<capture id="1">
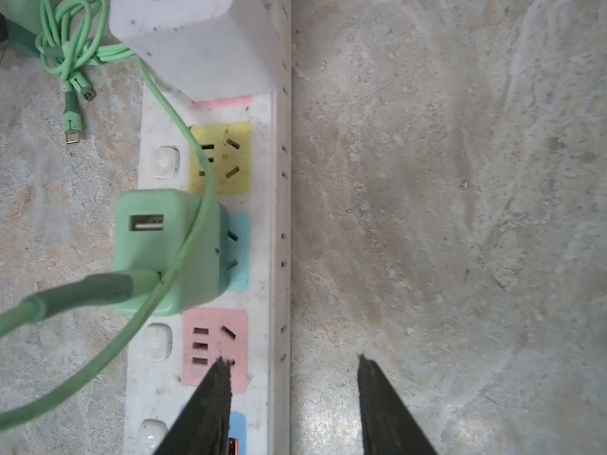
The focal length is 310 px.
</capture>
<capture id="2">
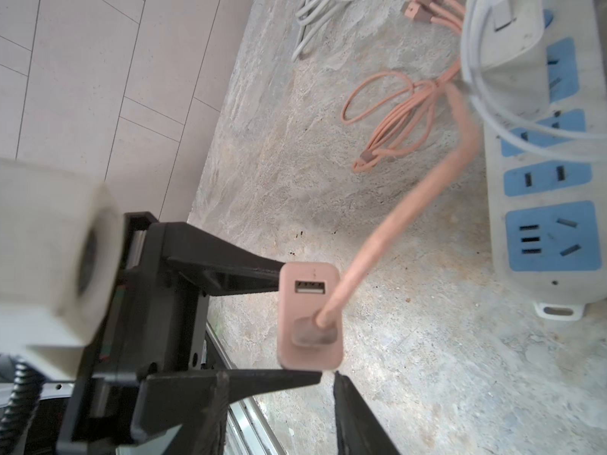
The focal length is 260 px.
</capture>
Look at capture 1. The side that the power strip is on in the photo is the left.
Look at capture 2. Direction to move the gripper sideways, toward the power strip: right.
